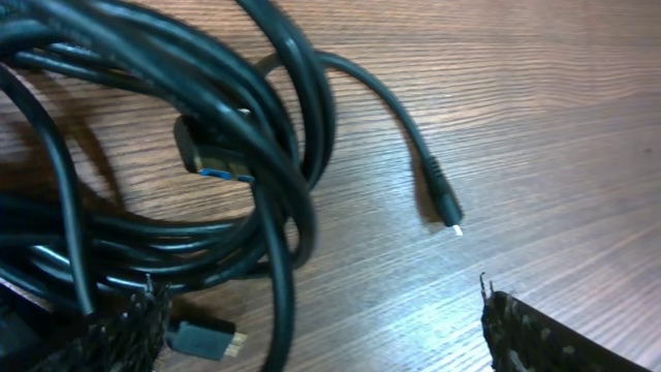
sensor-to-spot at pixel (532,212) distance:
9.1 inches
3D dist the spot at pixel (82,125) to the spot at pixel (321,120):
3.6 inches
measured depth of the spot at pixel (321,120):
3.6 inches
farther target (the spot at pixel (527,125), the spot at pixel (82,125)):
The spot at pixel (527,125)
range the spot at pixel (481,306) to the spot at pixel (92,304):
7.9 inches
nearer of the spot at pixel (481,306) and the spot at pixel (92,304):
The spot at pixel (92,304)
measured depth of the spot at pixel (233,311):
5.6 inches
